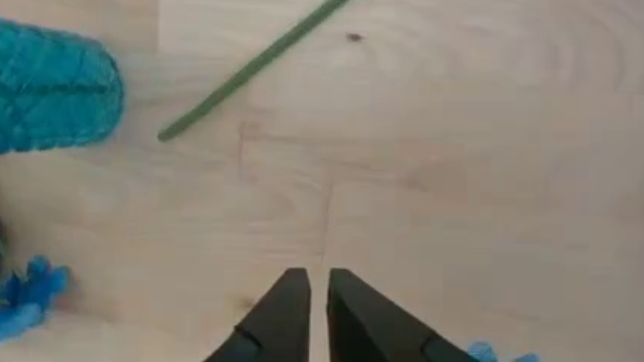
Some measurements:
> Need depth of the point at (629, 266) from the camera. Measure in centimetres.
Its depth is about 20.1 cm.
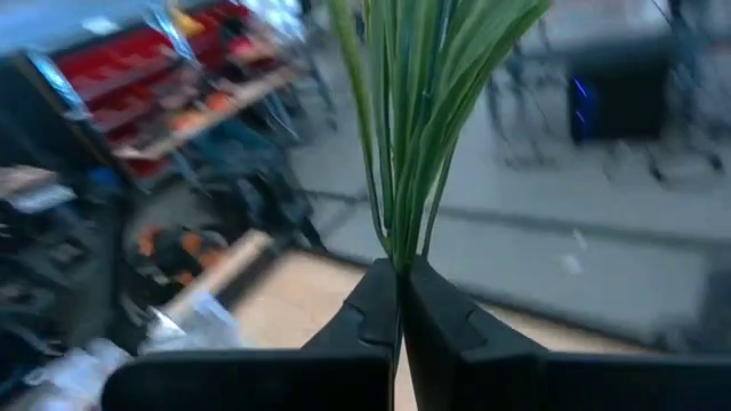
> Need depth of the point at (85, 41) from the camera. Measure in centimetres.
Its depth is about 335.2 cm.
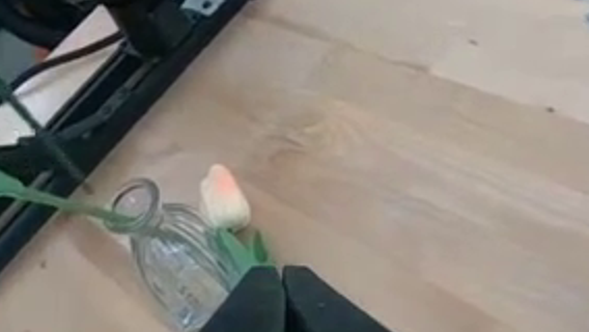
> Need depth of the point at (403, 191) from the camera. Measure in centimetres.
Its depth is about 45.1 cm.
